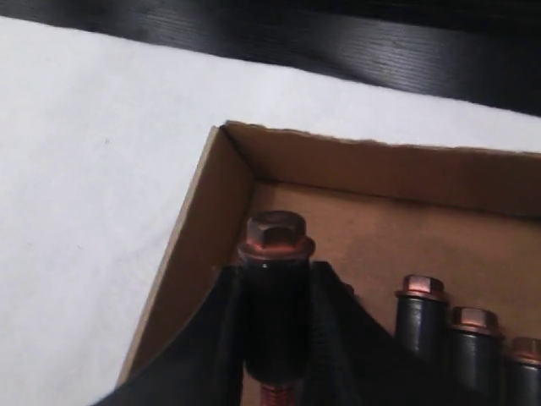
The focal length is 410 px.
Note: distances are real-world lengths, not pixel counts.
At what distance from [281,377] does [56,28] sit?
1.198ft

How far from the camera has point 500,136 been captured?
227 millimetres

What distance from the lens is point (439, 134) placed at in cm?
23.4

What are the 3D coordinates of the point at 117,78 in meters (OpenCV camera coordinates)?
(-0.114, -0.079, 0.309)

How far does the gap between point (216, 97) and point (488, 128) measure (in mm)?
166

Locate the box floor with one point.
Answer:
[372,229]

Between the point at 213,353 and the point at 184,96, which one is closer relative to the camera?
the point at 213,353

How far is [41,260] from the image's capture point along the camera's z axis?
247 millimetres

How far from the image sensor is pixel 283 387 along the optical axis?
10.7 centimetres

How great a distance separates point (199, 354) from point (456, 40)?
0.856 ft

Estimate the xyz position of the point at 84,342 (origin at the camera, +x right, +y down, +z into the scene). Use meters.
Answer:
(-0.098, 0.082, 0.219)

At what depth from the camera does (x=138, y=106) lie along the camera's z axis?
0.290 meters

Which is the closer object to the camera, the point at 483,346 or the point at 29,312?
the point at 483,346

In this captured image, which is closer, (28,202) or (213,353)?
(213,353)

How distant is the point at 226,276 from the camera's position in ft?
0.367

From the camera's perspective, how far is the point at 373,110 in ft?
0.825

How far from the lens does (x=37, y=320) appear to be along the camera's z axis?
0.749 ft

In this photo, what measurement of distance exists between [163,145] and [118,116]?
0.048 meters
